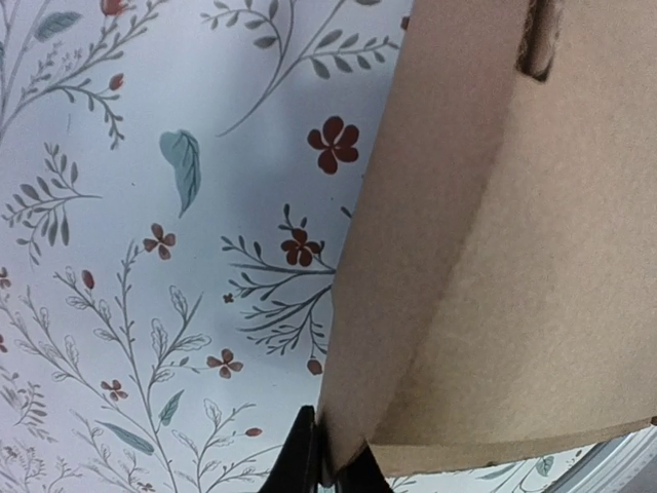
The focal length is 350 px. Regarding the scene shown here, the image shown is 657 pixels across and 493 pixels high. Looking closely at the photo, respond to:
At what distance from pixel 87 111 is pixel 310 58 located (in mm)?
79

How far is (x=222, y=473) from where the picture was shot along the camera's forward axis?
155 mm

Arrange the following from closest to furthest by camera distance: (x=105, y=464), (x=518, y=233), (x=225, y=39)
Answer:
(x=518, y=233) < (x=225, y=39) < (x=105, y=464)

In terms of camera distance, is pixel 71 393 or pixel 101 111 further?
pixel 71 393

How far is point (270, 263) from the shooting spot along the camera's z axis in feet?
0.387

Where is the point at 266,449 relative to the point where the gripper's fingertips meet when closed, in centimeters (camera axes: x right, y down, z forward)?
(-2.9, 4.9, 5.6)

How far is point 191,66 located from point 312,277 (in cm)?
8.1

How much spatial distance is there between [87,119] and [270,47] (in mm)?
68

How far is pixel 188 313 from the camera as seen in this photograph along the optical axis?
0.123m

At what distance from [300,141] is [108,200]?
7.1 centimetres

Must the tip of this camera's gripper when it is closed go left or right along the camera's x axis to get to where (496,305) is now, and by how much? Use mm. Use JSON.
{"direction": "right", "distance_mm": 27}

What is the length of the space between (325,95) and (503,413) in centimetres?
9.8

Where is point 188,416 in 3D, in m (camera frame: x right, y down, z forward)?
(-0.063, 0.081, 0.140)

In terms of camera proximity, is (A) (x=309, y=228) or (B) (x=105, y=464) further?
(B) (x=105, y=464)

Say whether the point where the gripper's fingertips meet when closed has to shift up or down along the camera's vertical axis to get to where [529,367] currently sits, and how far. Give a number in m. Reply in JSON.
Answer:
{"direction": "up", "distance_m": 0.028}

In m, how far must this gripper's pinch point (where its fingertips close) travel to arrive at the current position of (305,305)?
0.043

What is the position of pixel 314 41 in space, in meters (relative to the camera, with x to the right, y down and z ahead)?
(-0.003, -0.061, 0.096)

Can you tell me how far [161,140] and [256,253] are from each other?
50 mm

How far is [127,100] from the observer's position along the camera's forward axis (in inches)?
3.83

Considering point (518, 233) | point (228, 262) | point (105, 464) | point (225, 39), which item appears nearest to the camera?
point (518, 233)

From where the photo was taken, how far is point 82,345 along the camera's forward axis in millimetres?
126

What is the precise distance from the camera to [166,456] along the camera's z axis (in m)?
0.150

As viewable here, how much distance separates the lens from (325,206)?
4.44 inches

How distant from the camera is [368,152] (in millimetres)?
108

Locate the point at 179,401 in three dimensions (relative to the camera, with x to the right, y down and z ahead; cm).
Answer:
(-6.6, 7.2, 13.6)

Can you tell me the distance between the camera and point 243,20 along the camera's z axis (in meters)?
0.092
